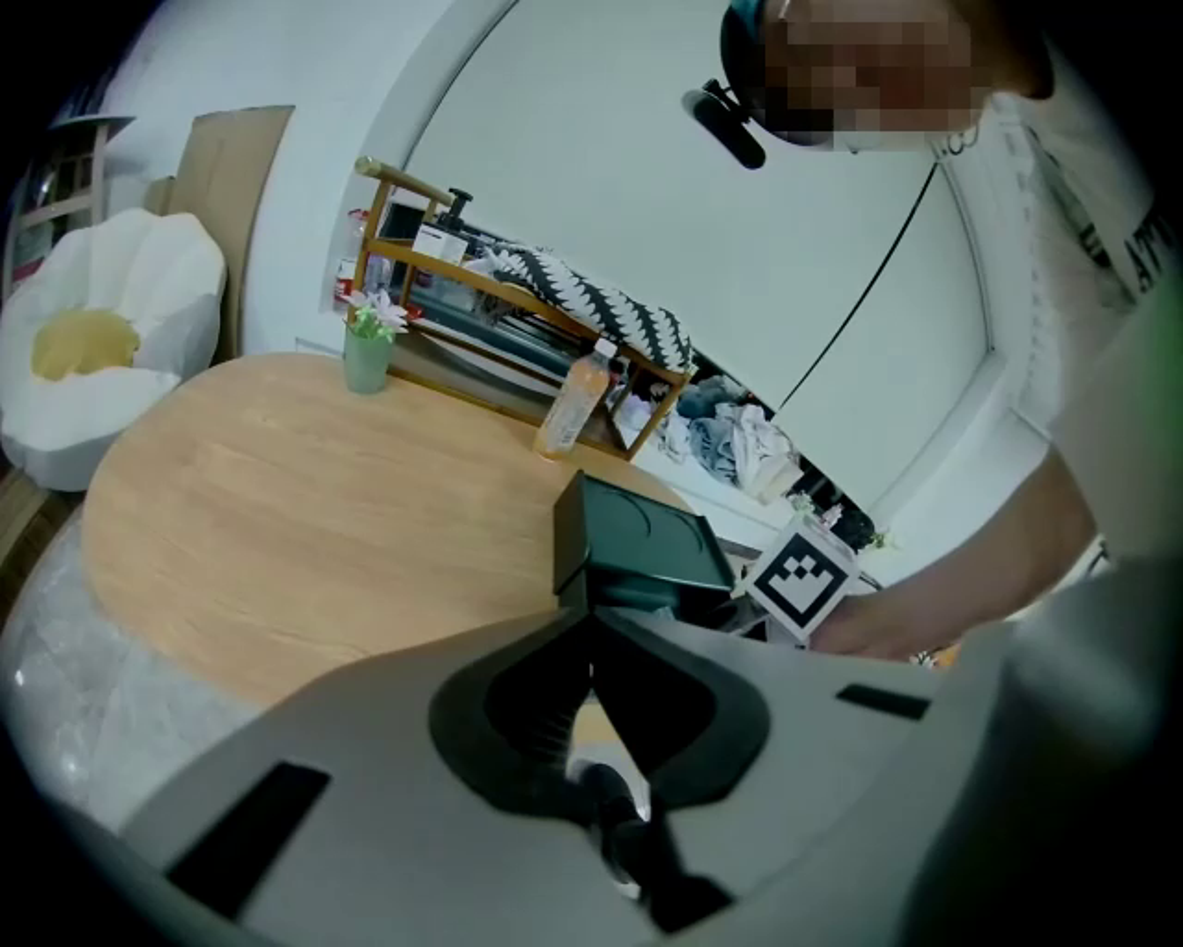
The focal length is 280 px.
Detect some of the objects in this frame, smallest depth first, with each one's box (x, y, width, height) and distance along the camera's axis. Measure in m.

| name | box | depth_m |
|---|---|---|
| white fiducial marker cube | [741, 512, 119, 132] | 0.164 |
| dark green box | [555, 472, 179, 149] | 0.313 |
| green flower vase | [344, 327, 50, 67] | 0.333 |
| small white box | [412, 224, 56, 40] | 0.350 |
| plastic drink bottle | [534, 338, 83, 123] | 0.414 |
| black white patterned cloth | [488, 244, 205, 130] | 0.471 |
| wooden rack | [353, 157, 336, 304] | 0.571 |

